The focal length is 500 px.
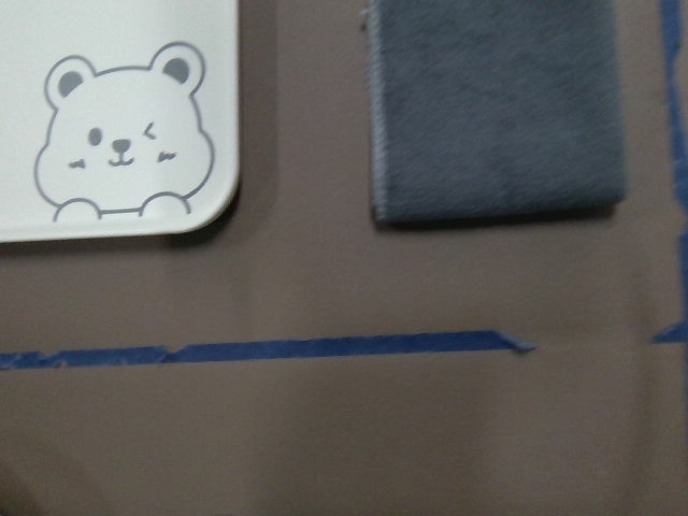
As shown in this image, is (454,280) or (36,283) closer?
(454,280)

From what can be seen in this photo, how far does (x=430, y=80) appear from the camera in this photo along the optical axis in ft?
0.833

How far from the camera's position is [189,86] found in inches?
10.97

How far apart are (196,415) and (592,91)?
270 mm

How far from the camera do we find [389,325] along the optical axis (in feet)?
0.879

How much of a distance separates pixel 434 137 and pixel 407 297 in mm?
85

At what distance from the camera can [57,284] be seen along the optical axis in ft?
0.945

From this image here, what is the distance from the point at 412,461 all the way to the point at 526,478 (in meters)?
0.059

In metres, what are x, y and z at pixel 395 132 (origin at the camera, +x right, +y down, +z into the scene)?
(0.026, -0.063, 0.255)

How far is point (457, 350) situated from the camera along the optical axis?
0.264 meters

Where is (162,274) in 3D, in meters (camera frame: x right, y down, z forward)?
(-0.103, 0.010, 0.282)

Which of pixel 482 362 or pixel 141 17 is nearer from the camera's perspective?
pixel 482 362

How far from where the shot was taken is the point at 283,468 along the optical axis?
0.271 m

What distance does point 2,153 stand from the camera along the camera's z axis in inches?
11.48

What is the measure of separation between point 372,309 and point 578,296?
0.108 m

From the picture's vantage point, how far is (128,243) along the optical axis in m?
0.285

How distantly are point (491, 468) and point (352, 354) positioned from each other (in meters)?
0.094

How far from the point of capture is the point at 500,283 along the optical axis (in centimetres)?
26.3

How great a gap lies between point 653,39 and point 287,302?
0.239 metres

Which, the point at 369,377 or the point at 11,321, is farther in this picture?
the point at 11,321

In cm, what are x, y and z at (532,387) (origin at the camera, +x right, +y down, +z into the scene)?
(9.8, 6.9, 26.0)
